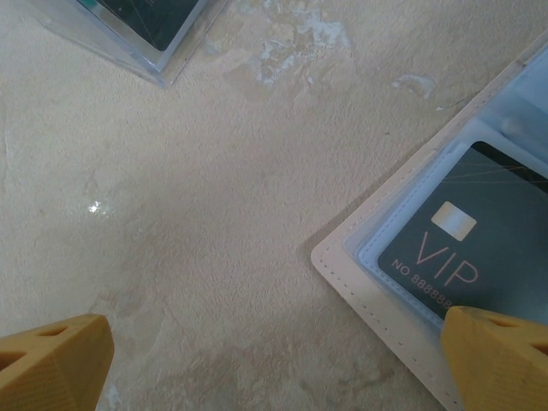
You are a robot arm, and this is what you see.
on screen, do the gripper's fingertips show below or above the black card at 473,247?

below

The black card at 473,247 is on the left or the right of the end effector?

right

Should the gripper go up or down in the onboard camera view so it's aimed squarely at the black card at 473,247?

up

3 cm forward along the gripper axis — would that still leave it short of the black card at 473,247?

no

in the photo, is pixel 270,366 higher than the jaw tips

no

